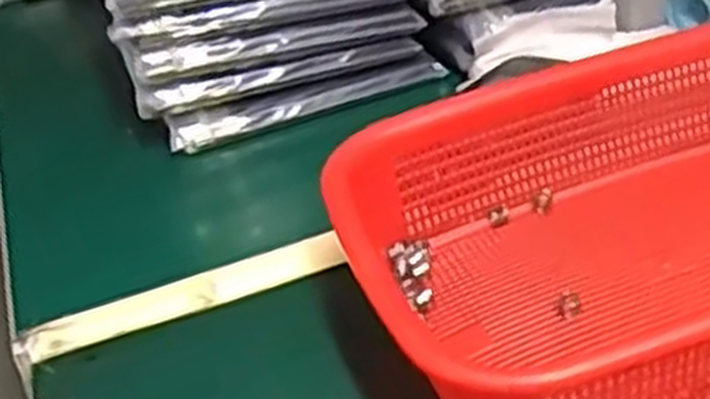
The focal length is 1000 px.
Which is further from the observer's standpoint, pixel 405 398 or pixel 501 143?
pixel 501 143

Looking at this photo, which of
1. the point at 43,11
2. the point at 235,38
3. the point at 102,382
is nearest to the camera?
the point at 102,382

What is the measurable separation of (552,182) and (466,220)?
0.174 ft

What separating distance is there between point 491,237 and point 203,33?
0.247m

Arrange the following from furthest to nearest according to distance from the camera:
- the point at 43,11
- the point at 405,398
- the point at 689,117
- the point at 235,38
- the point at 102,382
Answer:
the point at 43,11
the point at 235,38
the point at 689,117
the point at 102,382
the point at 405,398

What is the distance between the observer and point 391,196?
19.91 inches

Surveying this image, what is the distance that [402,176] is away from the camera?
50.5cm

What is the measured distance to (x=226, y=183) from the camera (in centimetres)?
70.1

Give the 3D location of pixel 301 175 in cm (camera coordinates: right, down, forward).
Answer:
(-3.6, -1.7, 71.9)

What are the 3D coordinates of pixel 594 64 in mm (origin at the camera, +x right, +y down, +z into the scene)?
(129, -73, 524)

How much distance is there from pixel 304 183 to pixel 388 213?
0.226 metres

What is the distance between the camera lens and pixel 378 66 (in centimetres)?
70.6

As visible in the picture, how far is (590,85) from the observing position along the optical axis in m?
0.522

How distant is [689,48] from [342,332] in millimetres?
242

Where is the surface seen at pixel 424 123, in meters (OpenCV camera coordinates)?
(0.035, -0.039, 0.505)

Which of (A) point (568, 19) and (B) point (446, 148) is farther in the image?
(A) point (568, 19)

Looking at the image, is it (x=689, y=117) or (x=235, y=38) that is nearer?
(x=689, y=117)

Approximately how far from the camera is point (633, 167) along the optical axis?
0.544 metres

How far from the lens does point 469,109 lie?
1.667 feet

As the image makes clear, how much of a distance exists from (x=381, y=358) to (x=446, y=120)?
13.3cm

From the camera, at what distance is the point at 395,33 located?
69.8 centimetres

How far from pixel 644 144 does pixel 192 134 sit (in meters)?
0.298

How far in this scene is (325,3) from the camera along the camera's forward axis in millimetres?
677
